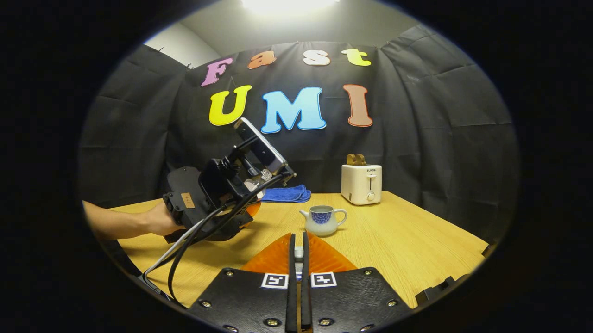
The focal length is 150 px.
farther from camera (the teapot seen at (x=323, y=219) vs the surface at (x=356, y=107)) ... the surface at (x=356, y=107)
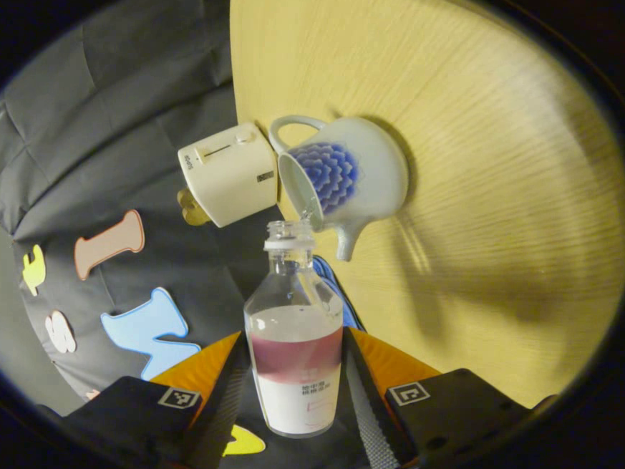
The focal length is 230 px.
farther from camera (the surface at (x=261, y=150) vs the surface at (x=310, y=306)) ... the surface at (x=261, y=150)
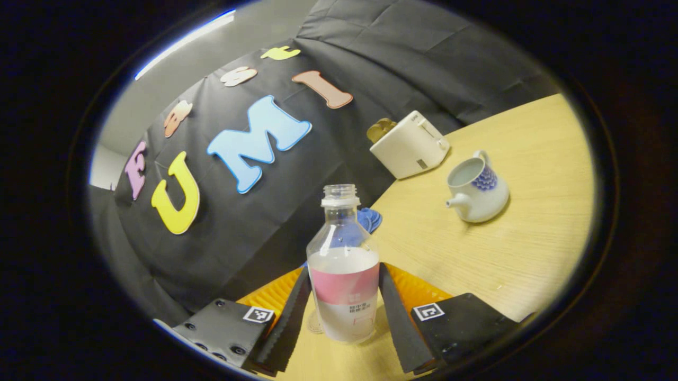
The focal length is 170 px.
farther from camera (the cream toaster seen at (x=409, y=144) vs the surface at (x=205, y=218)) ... the surface at (x=205, y=218)
